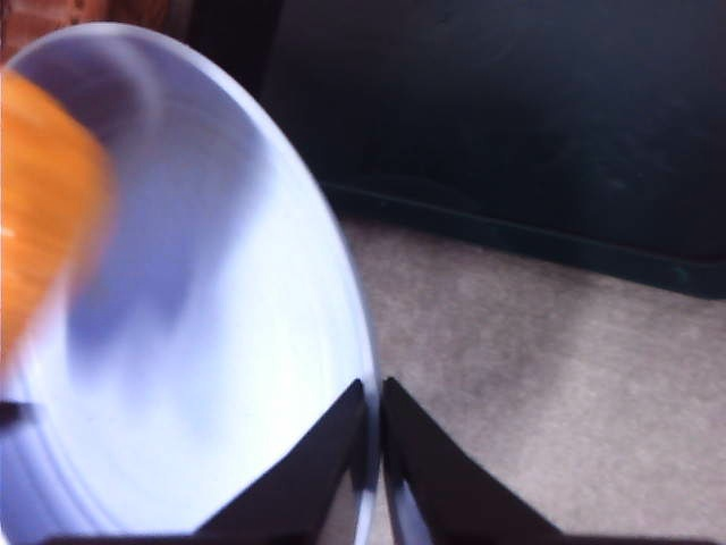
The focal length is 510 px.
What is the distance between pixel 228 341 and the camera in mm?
148

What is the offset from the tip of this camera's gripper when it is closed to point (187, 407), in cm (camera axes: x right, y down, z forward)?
(-5.8, 1.2, 3.5)

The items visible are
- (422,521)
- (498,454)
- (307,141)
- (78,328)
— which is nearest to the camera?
(422,521)

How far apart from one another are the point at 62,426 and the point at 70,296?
0.05 m

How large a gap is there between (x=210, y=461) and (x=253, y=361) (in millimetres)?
38

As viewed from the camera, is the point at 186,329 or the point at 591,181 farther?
the point at 591,181

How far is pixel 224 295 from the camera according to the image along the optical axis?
0.484ft

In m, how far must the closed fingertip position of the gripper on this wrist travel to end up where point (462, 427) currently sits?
0.10

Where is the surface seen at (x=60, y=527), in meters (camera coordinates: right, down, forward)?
(-0.110, 0.090, 0.180)

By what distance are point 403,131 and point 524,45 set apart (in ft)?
0.18

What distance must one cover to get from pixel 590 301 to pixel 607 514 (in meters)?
0.07

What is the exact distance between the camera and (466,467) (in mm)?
81

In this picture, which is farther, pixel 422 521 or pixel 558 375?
pixel 558 375

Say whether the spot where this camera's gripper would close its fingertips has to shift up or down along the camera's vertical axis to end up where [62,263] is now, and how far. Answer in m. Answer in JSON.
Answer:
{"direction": "up", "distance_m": 0.031}

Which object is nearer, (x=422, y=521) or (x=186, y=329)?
(x=422, y=521)

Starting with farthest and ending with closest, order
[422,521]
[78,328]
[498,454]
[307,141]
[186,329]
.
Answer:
[307,141], [498,454], [78,328], [186,329], [422,521]

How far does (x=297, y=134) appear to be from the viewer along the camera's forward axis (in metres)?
0.24

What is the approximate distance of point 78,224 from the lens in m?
0.12

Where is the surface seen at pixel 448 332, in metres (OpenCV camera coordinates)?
(0.031, 0.025, 0.207)

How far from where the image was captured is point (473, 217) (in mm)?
197

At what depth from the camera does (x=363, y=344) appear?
108 mm

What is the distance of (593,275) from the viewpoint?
182 millimetres

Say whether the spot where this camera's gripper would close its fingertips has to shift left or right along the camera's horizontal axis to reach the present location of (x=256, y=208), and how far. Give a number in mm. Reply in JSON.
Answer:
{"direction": "left", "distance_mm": 31}

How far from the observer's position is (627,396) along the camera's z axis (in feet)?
0.58

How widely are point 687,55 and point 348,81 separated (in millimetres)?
127

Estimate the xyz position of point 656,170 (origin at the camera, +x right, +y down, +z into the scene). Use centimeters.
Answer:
(9.4, -3.3, 17.0)

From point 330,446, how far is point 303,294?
0.167 ft
